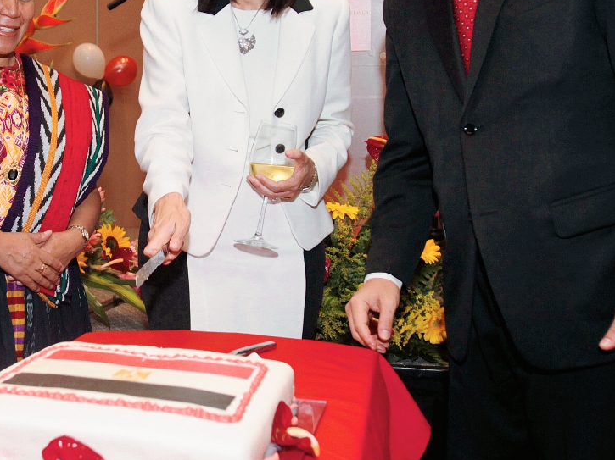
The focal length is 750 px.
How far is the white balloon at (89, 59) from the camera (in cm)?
426.6
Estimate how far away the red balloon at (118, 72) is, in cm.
460.2
